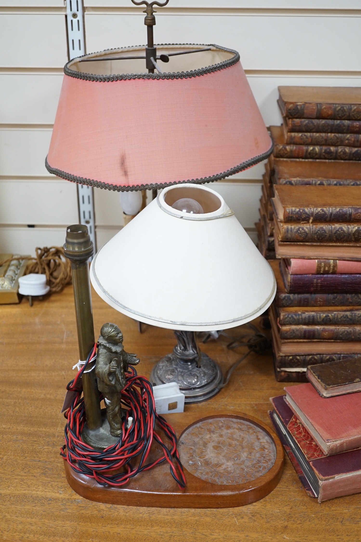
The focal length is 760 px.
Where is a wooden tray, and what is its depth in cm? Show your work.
Pixel: (206, 464)
Edges: (78, 493), (281, 446)
Size in the image = √((281 − 78)² + (493 − 446)²) = 208 px
Actual size ≈ 28.1 cm
Depth = focal length × actual size ÷ size in the image = 760 × 28.1 ÷ 208 = 102.7 cm
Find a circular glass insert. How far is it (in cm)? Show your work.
Pixel: (226, 451)
Edges: (178, 447), (275, 454)
Size in the image = √((275 − 178)² + (454 − 447)²) = 97 px
Actual size ≈ 13.6 cm
Depth = focal length × actual size ÷ size in the image = 760 × 13.6 ÷ 97 = 106.6 cm
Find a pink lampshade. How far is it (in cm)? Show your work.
Pixel: (156, 120)
Edges: (53, 128), (259, 113)
Size in the image = √((259 − 53)² + (128 − 113)²) = 207 px
Actual size ≈ 29.2 cm
Depth = focal length × actual size ÷ size in the image = 760 × 29.2 ÷ 207 = 107.2 cm
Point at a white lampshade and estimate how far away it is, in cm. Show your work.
Pixel: (184, 265)
Edges: (95, 256), (274, 277)
Size in the image = √((274 − 95)² + (277 − 256)²) = 180 px
Actual size ≈ 23.8 cm
Depth = focal length × actual size ÷ size in the image = 760 × 23.8 ÷ 180 = 100.5 cm
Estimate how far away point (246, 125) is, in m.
1.128
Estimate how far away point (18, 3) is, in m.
1.390
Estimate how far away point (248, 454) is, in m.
1.057
